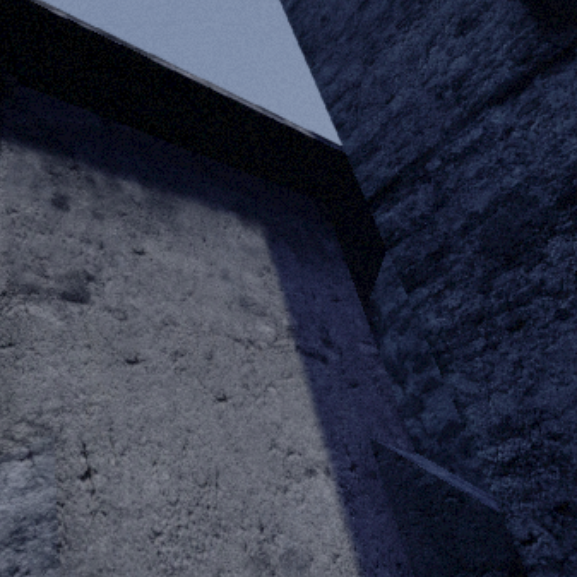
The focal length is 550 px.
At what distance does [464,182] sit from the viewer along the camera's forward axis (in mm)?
3371

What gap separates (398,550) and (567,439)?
1.29 metres

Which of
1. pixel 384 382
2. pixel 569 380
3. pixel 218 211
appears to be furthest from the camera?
pixel 384 382

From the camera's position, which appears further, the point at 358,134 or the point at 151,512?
the point at 358,134

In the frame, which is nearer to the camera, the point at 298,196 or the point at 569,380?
the point at 569,380

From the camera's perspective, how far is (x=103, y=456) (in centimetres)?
245

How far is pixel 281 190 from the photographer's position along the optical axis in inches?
187

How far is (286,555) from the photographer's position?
2.92 meters

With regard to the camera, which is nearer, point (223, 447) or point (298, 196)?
point (223, 447)

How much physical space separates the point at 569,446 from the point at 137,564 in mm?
2016

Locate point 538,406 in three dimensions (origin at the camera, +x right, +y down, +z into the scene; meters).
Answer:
(1.19, 0.56, 2.92)

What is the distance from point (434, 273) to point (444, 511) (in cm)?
142

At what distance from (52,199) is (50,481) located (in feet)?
5.23

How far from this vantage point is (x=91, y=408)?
8.26ft

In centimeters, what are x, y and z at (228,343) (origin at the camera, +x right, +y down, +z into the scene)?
(-38, 32, 336)

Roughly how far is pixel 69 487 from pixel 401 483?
7.12ft

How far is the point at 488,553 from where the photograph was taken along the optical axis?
339 cm

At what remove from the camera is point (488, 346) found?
10.3 ft

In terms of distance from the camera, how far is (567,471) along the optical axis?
2792mm

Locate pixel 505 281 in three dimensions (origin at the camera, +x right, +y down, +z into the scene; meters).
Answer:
(1.14, -0.06, 3.12)

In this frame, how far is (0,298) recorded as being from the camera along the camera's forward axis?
95.9 inches

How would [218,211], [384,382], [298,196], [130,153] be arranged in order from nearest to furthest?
[130,153] → [218,211] → [384,382] → [298,196]

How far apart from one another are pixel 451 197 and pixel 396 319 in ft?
10.8
